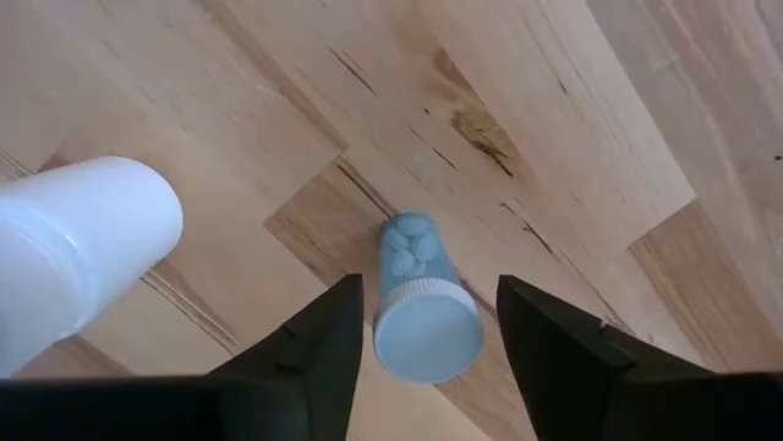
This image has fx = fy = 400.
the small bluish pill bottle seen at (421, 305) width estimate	0.9 inches.
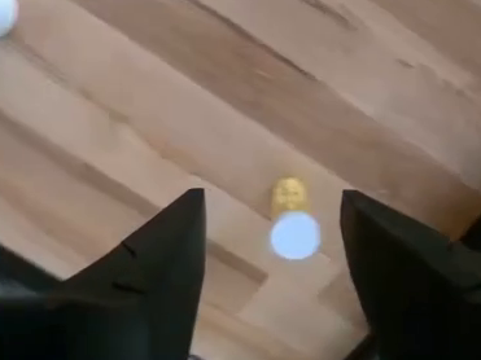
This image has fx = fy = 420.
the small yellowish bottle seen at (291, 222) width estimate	0.9 inches.
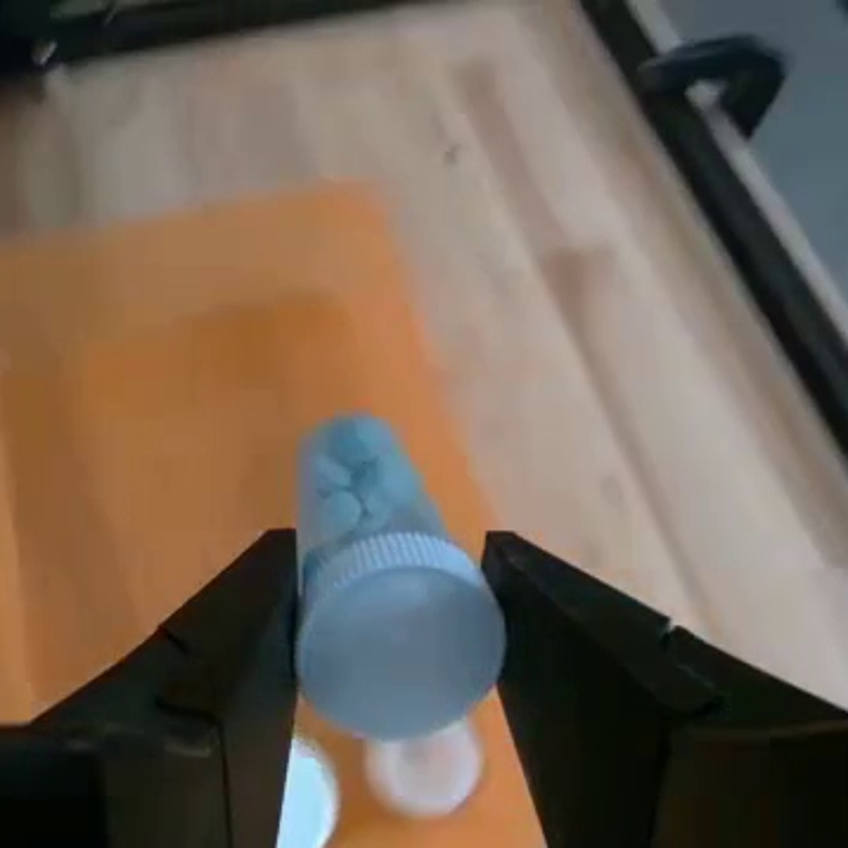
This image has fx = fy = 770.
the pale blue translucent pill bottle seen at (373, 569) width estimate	0.9 inches.
